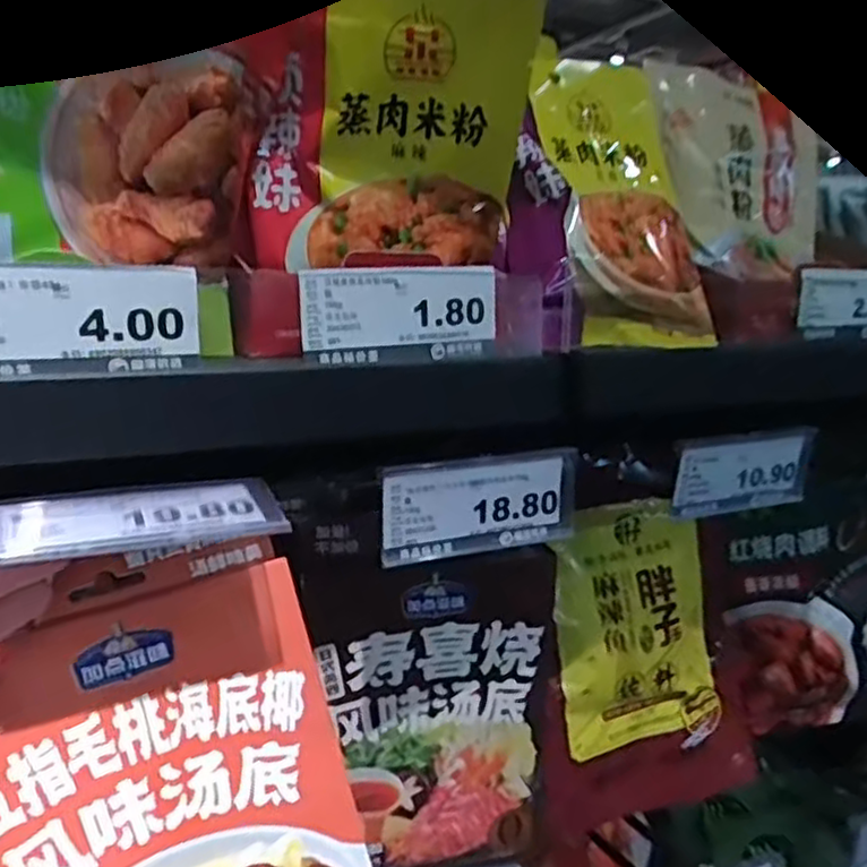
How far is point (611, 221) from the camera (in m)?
0.42
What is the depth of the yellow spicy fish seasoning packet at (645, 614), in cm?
53.6
